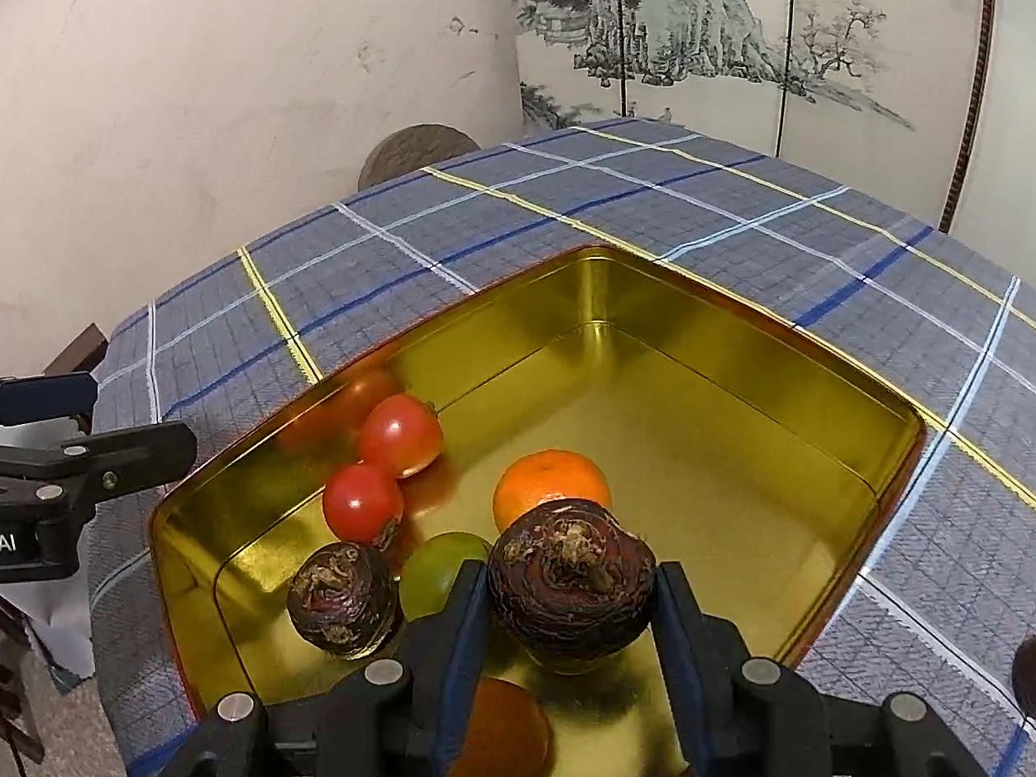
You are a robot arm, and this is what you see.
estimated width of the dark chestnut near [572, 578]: 3 centimeters.
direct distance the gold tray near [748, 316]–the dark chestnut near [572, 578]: 15 centimeters.
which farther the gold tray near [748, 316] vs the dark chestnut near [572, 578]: The gold tray.
